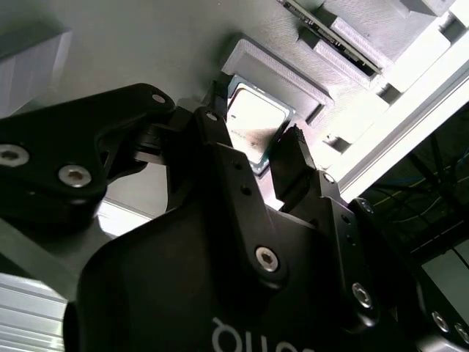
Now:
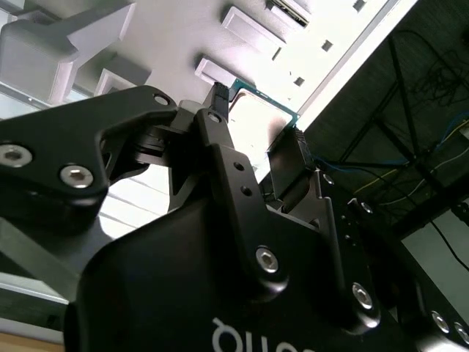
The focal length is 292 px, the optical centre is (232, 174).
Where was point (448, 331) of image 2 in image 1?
on the gripper
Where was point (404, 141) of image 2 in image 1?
[420, 157]
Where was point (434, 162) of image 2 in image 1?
[452, 179]
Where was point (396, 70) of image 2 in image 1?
hidden
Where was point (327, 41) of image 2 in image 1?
[394, 86]
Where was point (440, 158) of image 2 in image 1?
[459, 175]
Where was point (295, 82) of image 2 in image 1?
[337, 145]
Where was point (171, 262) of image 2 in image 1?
on the gripper
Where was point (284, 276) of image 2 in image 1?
on the gripper
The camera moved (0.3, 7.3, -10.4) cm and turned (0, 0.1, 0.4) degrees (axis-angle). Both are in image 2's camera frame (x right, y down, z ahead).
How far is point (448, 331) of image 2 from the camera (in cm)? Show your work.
In image 1: it moves with the camera, so can't triangulate
Depth: about 8.4 cm
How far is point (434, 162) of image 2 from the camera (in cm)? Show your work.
In image 1: (452, 179)
Lens distortion: small
Without the rotation = (452, 179) rotated by (0, -0.1, -0.4) degrees = (451, 177)
Parallax in x = 451 - 434 = 17 px
Pixels from centre = 451 - 232 = 219 px
Depth = (focal length * move right - pixels from centre * move ahead) / parallax = (292 * 0.3 - 219 * (-10.4)) / 17 = (87.6 - (-2277.6)) / 17 = 2365.2 / 17 = 139.1 cm
